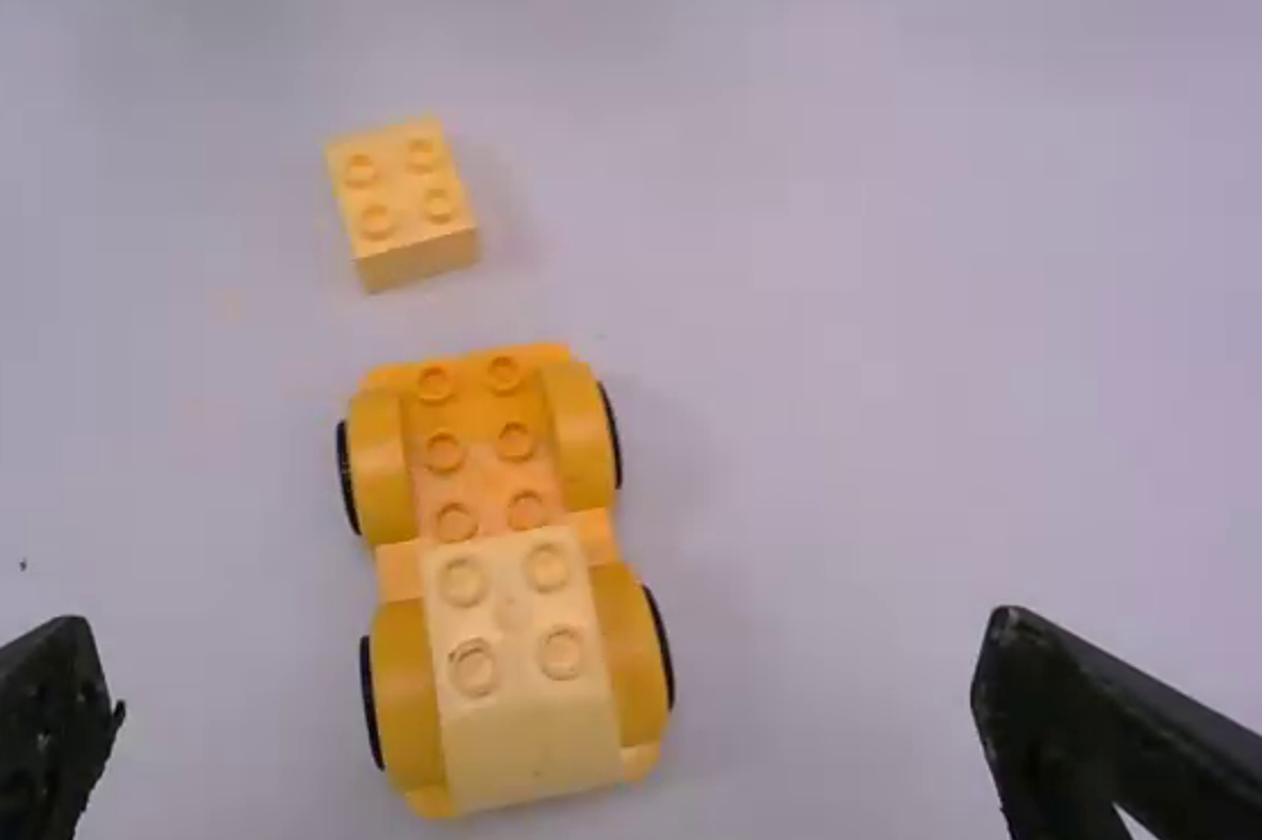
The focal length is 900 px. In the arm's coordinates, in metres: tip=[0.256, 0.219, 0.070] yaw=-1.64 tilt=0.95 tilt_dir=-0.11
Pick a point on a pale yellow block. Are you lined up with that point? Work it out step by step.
Pale yellow block: at (522, 670)
Spot straight below the gripper: (520, 723)
Error right in the picture ≈ 0.000 m
Error up in the picture ≈ 0.008 m
Picture right, in the arm's axes = (cos(yaw), sin(yaw)) = (cos(-1.64), sin(-1.64)) = (-0.069, -0.998)
Picture up, in the arm's axes = (-sin(yaw), cos(yaw)) = (0.998, -0.069)
Move = error right × picture right + error up × picture up = 0.000 × (-0.069, -0.998) + 0.008 × (0.998, -0.069) = (0.008, -0.001) m
New position = tip + move = (0.256, 0.219) + (0.008, -0.001) = (0.264, 0.218) m
Length of the move = √(0.008² + (-0.001)²) = 0.008 m
Lined up (within 0.02 m)? 0.008 < 0.02, so yes
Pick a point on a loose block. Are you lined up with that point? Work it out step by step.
Loose block: at (402, 203)
Spot straight below the gripper: (520, 723)
Error right in the picture ≈ -0.030 m
Error up in the picture ≈ 0.122 m
Picture right, in the arm's axes = (cos(yaw), sin(yaw)) = (cos(-1.64), sin(-1.64)) = (-0.069, -0.998)
Picture up, in the arm's axes = (-sin(yaw), cos(yaw)) = (0.998, -0.069)
Move = error right × picture right + error up × picture up = -0.030 × (-0.069, -0.998) + 0.122 × (0.998, -0.069) = (0.124, 0.022) m
New position = tip + move = (0.256, 0.219) + (0.124, 0.022) = (0.380, 0.241) m
Length of the move = √(0.124² + 0.022²) = 0.126 m
Lined up (within 0.02 m)? 0.126 ≥ 0.02, so no
